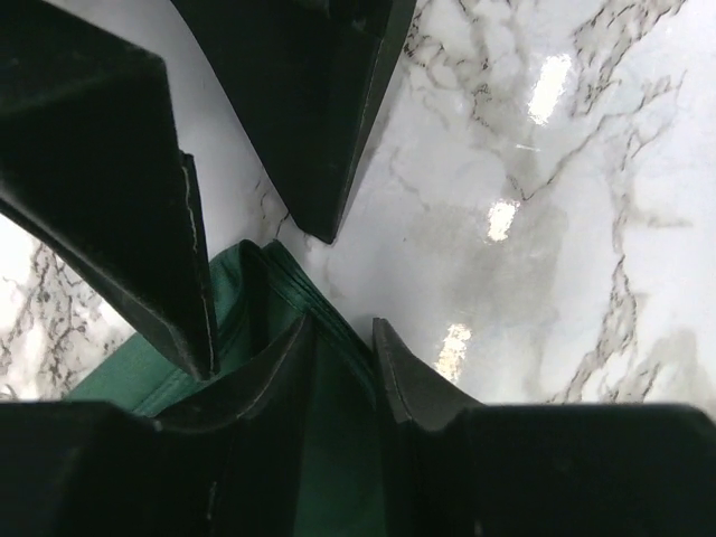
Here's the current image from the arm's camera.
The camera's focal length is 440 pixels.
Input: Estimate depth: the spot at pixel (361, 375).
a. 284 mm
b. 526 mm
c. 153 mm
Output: c
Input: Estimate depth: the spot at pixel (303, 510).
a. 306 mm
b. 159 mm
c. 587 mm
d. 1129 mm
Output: b
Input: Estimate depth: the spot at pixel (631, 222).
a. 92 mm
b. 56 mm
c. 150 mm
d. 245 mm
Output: c
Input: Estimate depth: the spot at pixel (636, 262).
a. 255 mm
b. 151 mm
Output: b
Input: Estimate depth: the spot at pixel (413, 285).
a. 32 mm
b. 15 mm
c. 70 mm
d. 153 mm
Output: d
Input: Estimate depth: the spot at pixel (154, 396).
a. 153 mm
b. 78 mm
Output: a
